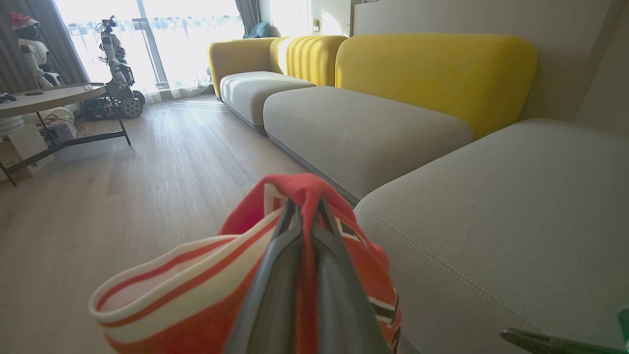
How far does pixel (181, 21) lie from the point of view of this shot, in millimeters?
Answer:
The camera is separated from pixel (181, 21) by 3233 millimeters.
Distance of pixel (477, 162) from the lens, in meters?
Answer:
From the lens, pixel (477, 162) is about 0.71 meters away.
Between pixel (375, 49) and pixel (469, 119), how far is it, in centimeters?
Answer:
The segment joining pixel (469, 119) and pixel (375, 49) has a length of 73 centimeters.
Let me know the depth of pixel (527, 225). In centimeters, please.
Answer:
Measured from the camera, pixel (527, 225) is 47 centimeters away.
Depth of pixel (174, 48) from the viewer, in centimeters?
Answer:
Looking through the camera, pixel (174, 48) is about 330 centimeters away.
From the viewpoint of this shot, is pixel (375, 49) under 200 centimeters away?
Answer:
Yep
